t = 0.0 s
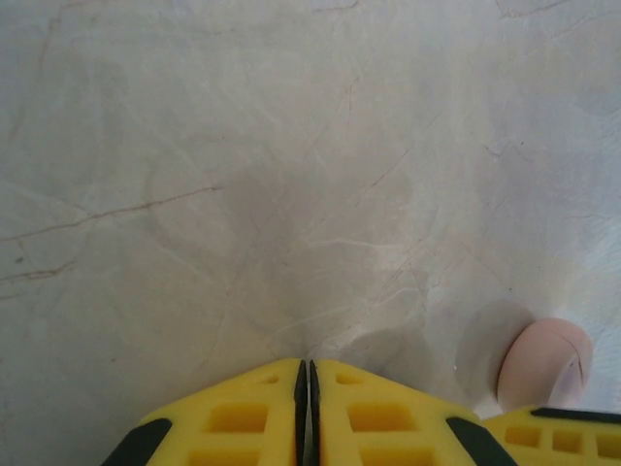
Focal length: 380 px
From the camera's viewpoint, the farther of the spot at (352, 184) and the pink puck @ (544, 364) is the pink puck @ (544, 364).
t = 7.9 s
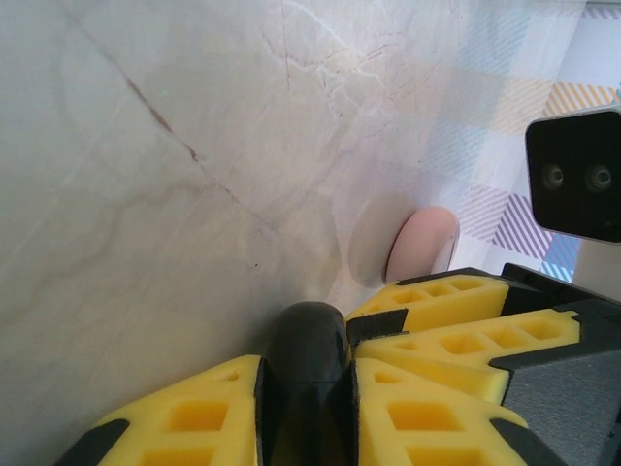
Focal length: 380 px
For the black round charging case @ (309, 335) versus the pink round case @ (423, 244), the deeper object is the pink round case.
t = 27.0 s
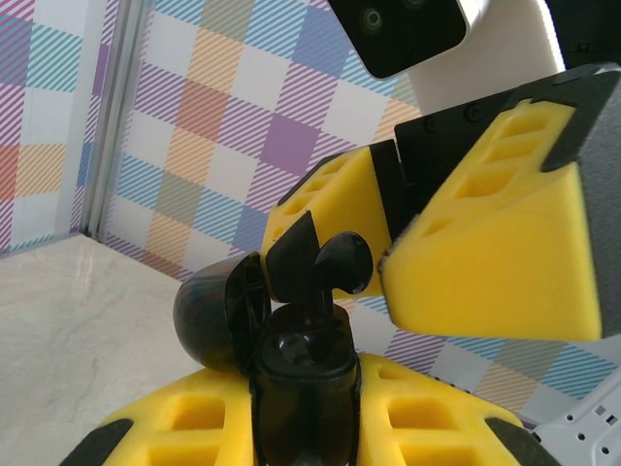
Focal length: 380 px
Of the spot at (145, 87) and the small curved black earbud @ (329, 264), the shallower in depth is the small curved black earbud @ (329, 264).
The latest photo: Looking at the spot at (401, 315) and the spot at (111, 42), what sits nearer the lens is the spot at (401, 315).
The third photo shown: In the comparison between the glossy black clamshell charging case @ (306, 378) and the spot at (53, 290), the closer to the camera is the glossy black clamshell charging case @ (306, 378).
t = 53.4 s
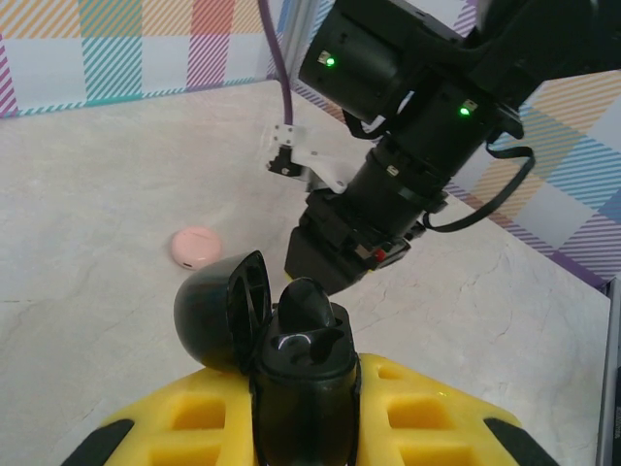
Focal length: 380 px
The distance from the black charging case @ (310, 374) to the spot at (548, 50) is nineteen centimetres.
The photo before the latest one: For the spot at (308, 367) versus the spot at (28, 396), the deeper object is the spot at (28, 396).
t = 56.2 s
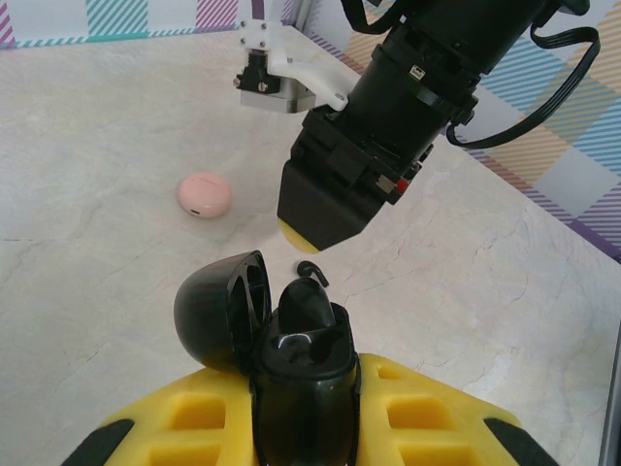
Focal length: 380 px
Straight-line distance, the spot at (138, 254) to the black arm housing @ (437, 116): twenty-five centimetres.
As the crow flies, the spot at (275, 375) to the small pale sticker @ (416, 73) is seventeen centimetres.
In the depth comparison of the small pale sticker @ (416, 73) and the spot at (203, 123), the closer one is the small pale sticker @ (416, 73).
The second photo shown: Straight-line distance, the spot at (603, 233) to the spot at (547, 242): fifty-four centimetres.
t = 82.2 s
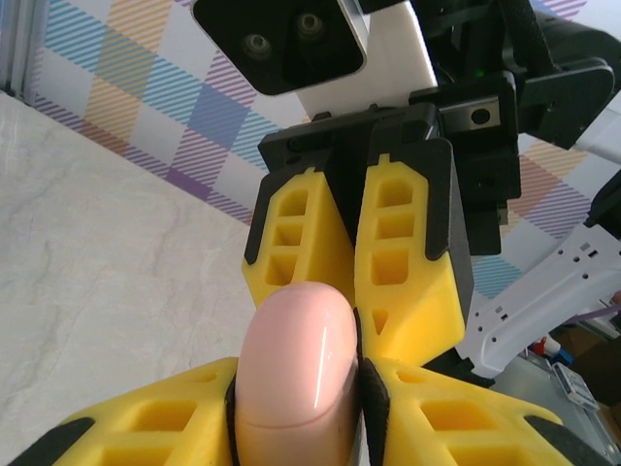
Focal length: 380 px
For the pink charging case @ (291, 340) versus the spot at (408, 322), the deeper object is the spot at (408, 322).
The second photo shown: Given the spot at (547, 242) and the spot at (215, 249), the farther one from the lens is the spot at (547, 242).
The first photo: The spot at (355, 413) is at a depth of seven centimetres.
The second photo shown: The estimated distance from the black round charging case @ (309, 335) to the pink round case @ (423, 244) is ten centimetres.
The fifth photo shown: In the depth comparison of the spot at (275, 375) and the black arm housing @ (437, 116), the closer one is the spot at (275, 375).
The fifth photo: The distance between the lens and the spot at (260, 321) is nine centimetres.
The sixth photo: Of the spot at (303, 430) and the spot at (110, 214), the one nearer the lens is the spot at (303, 430).
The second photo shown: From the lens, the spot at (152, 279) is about seven centimetres away.
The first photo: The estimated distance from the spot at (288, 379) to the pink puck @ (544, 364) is twelve centimetres.
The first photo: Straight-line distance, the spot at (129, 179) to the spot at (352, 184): five centimetres.
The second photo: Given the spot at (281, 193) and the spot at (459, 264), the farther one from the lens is the spot at (459, 264).
